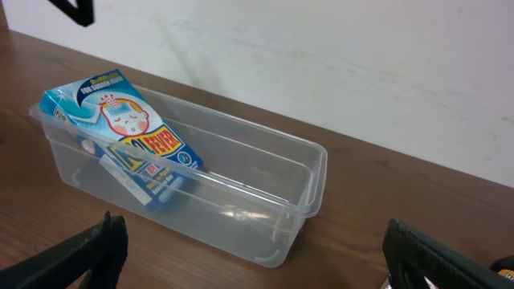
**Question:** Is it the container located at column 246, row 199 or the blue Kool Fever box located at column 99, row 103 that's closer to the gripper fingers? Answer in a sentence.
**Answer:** Of the container and the blue Kool Fever box, the manipulator's fingertips sit nearer to the container.

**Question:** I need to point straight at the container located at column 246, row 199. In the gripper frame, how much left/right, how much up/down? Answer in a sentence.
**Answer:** To line the gripper up with the container located at column 246, row 199 in its own frame, it should move 0.3 inches to the left and 2.7 inches down.

